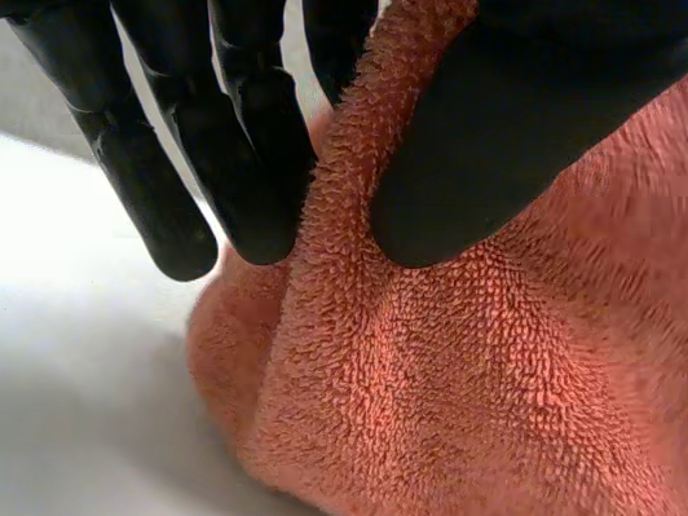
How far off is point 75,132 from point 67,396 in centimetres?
49.9

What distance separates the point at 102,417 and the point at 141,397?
21 mm

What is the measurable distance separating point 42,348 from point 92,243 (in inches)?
5.46

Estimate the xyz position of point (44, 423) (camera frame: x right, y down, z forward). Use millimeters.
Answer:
(-92, 51, 150)

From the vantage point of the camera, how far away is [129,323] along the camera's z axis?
233 mm

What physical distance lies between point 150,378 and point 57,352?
36mm

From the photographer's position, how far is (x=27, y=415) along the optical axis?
15.0 cm

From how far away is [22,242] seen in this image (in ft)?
0.852

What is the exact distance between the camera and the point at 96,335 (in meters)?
0.209

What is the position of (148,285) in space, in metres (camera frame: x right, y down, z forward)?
(-0.113, 0.016, 0.287)

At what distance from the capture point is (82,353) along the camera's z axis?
0.192 meters

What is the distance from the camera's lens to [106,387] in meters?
0.180

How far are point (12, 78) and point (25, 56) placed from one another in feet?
0.087

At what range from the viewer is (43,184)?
0.391m

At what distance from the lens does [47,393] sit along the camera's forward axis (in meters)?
0.162

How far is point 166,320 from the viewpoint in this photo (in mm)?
254

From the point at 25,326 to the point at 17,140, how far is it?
42.4 centimetres

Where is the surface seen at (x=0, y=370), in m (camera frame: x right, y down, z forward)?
(-0.113, 0.037, 0.161)
